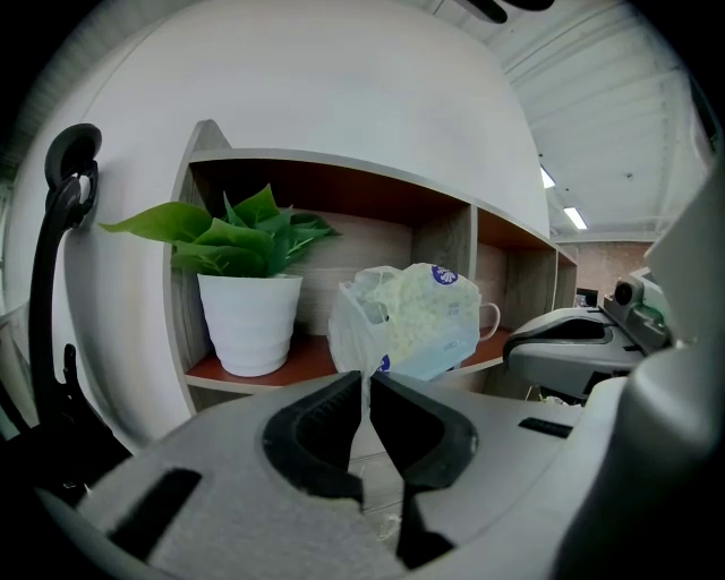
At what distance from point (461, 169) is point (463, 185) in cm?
4.1

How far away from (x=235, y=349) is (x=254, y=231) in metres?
0.106

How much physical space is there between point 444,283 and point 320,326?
0.204 meters

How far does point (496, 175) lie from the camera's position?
0.345 m

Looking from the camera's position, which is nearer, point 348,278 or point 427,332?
point 427,332

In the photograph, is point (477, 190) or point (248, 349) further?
point (477, 190)

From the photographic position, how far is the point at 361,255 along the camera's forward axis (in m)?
0.277

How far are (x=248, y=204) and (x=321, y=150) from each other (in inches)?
8.73

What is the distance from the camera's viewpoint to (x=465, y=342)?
5.51 inches

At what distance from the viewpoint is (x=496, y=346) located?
0.848ft

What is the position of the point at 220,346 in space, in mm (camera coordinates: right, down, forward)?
(-130, 52, 125)

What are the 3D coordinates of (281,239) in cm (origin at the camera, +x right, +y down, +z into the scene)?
(-8.0, -4.9, 15.6)

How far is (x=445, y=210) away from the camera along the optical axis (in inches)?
7.78

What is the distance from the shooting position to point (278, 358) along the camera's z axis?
157mm

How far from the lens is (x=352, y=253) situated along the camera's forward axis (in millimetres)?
273

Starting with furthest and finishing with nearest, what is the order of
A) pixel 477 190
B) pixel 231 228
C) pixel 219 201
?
pixel 477 190, pixel 219 201, pixel 231 228

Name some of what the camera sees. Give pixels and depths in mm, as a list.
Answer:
- broad-leafed green plant (228, 231): 78 mm
- pot (248, 324): 126 mm

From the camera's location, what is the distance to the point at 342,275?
273 mm
